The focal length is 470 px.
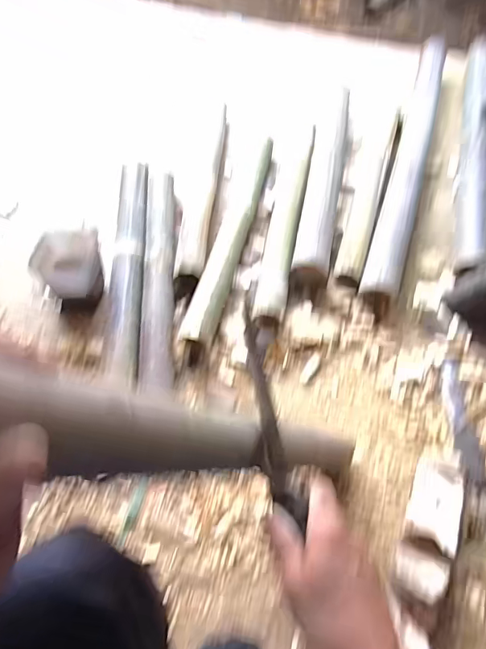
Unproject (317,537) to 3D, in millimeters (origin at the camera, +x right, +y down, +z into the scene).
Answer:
(59, 168, 373)

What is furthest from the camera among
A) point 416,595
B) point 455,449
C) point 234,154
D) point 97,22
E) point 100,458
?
point 97,22

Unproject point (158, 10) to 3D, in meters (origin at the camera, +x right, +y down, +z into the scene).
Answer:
(-0.293, -1.091, 1.648)

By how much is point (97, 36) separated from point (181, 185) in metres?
0.810

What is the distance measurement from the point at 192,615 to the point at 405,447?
405mm

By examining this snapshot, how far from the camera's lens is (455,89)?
130.8 cm

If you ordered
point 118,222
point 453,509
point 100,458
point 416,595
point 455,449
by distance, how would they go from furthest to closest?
point 118,222, point 455,449, point 453,509, point 416,595, point 100,458

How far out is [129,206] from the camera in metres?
1.013

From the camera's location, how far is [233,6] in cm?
198.3

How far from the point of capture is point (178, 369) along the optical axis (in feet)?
2.823

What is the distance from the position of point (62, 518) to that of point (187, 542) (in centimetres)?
19.7

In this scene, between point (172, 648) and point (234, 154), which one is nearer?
point (172, 648)

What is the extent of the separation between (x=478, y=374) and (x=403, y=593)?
0.387 metres

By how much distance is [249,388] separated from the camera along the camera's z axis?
2.772 ft

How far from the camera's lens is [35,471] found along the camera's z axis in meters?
0.203

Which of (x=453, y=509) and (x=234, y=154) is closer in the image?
(x=453, y=509)

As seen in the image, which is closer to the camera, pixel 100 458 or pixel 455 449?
pixel 100 458

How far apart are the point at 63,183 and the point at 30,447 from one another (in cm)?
103.5

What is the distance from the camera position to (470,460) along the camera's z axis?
0.737 meters

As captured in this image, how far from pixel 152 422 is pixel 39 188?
97.9 centimetres

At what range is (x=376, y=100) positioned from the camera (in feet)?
4.081

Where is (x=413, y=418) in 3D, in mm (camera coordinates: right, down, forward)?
(285, 156, 788)

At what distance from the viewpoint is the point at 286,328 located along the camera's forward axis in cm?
87.5
